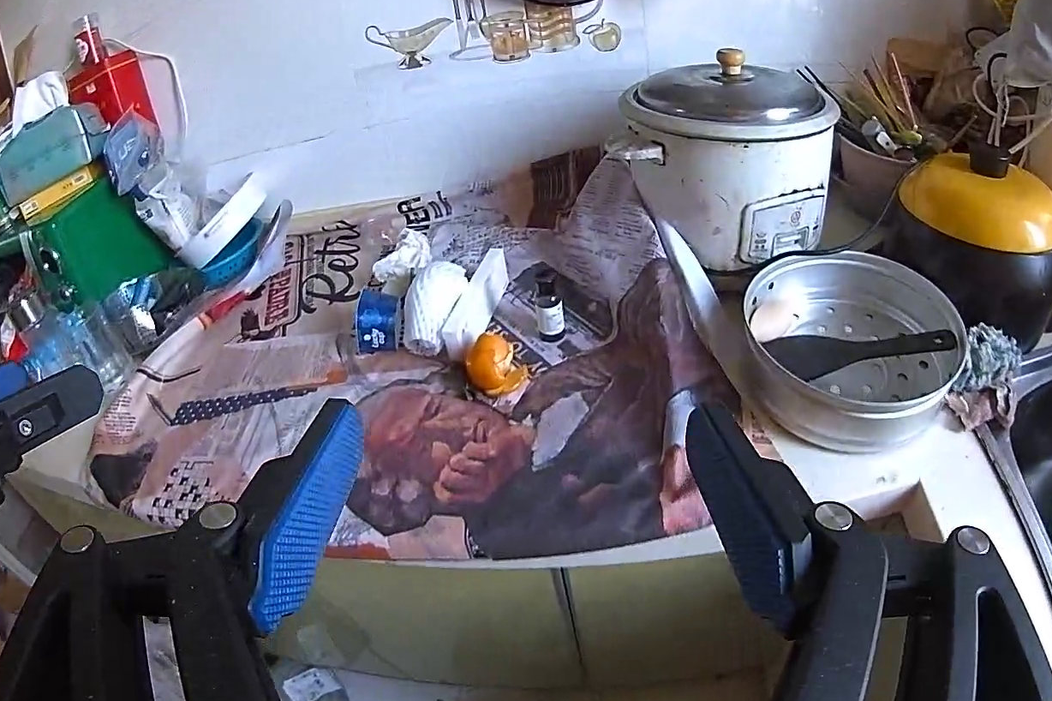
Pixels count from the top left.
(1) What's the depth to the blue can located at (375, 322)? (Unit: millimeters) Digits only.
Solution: 547
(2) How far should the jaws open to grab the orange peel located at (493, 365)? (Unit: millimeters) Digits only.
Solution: 52
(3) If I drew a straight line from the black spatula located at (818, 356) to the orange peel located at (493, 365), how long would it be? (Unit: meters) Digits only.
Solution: 0.305
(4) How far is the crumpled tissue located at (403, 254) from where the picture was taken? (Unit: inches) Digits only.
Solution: 26.8
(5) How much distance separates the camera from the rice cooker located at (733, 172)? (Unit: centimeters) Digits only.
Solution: 46.9
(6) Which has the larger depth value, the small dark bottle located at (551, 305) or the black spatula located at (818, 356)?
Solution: small dark bottle
